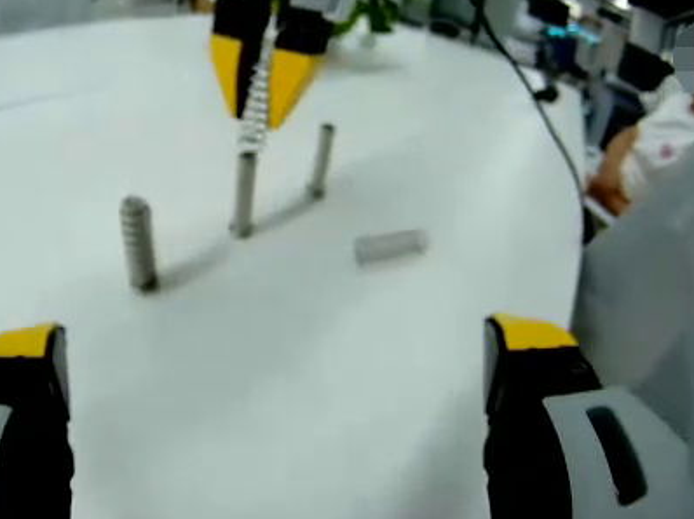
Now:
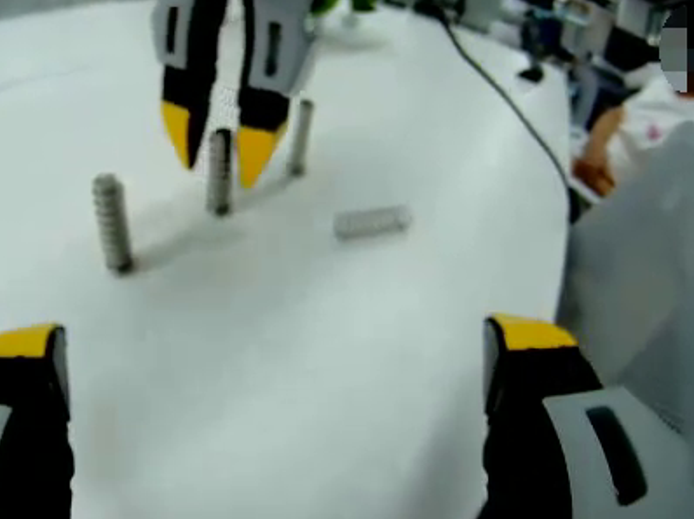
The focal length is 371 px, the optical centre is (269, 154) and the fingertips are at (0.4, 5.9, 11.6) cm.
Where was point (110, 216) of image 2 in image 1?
[136, 236]
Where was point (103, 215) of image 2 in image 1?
[130, 235]
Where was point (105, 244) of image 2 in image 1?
[130, 263]
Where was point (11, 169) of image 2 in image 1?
[33, 186]
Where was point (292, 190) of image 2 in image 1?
[312, 212]
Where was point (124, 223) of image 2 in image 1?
[150, 243]
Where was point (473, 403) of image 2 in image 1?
[474, 408]
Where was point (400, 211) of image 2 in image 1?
[418, 234]
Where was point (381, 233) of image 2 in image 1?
[399, 256]
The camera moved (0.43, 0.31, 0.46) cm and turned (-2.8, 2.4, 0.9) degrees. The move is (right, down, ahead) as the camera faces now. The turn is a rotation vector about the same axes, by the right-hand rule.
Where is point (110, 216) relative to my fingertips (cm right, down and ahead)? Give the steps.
In image 1: (136, 236)
Lens distortion: too large to triangulate
Depth ~ 16.1 cm
Right of the camera ~ -7.4 cm
Down from the camera ~ 2.9 cm
From the fingertips = (right, down, depth) - fingertips = (-7.4, 2.9, 16.1) - (0.4, 5.9, 11.6) = (-7.8, -3.0, 4.5) cm
Would closing now pinch that exact spot? no
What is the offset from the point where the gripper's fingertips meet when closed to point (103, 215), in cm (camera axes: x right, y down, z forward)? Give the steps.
In image 1: (130, 235)
Lens distortion: too large to triangulate
Depth ~ 15.9 cm
Right of the camera ~ -7.7 cm
Down from the camera ~ 2.8 cm
From the fingertips = (right, down, depth) - fingertips = (-7.7, 2.8, 15.9) - (0.4, 5.9, 11.6) = (-8.1, -3.1, 4.3) cm
Would closing now pinch that exact spot? no
